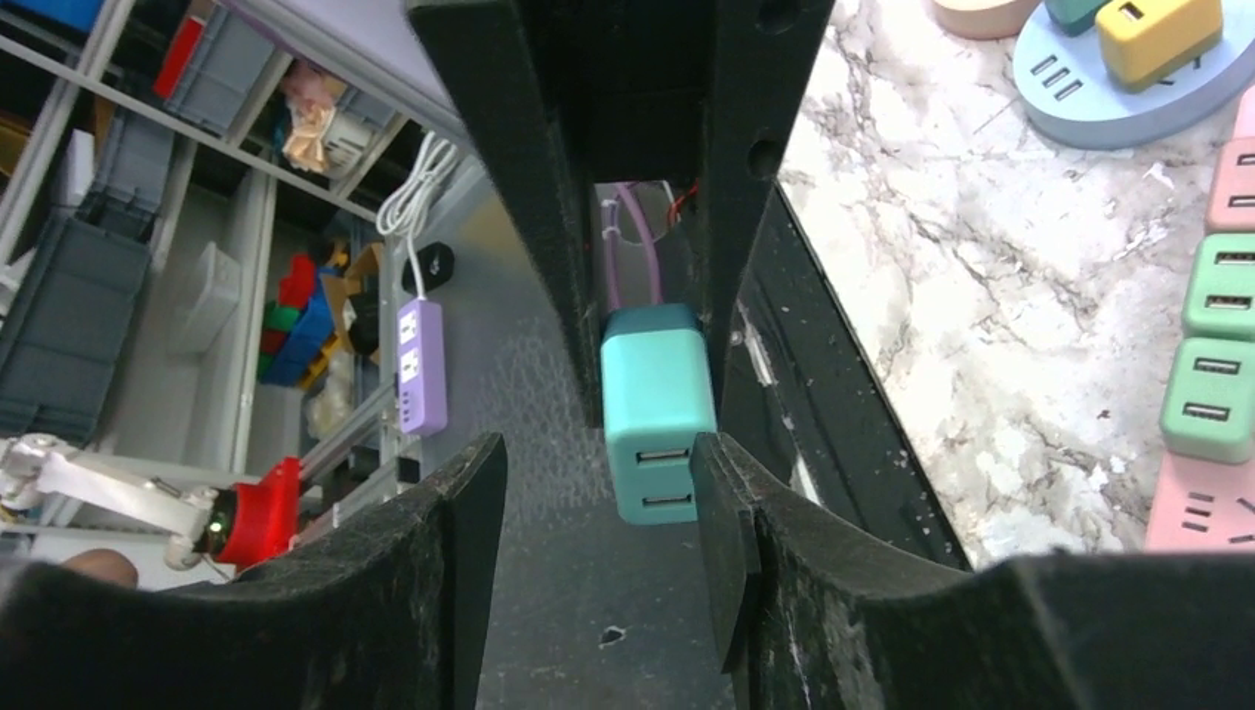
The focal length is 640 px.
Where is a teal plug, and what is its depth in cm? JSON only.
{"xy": [656, 369], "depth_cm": 15.6}
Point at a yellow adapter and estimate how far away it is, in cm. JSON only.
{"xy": [1156, 33], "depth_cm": 29.0}
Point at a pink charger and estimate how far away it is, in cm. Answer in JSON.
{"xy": [1205, 491], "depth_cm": 26.3}
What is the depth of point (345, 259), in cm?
260.7
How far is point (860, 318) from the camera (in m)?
0.422
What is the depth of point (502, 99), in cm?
12.8
